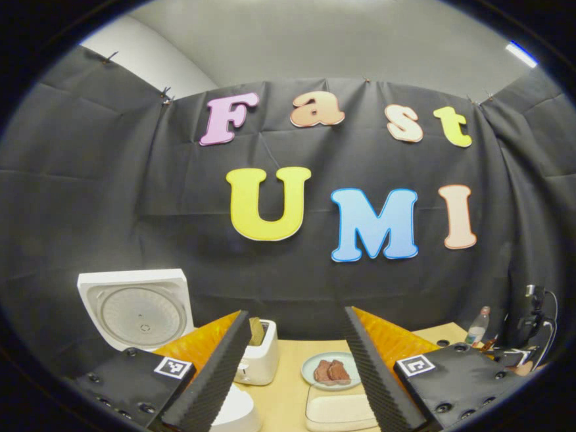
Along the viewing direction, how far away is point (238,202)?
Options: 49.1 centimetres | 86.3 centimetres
86.3 centimetres
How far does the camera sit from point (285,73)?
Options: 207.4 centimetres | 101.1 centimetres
207.4 centimetres
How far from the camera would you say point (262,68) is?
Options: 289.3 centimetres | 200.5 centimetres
200.5 centimetres
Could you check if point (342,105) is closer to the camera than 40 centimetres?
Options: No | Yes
No
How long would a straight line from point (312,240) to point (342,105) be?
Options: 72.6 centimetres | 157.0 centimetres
72.6 centimetres
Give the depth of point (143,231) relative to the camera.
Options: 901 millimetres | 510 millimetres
901 millimetres
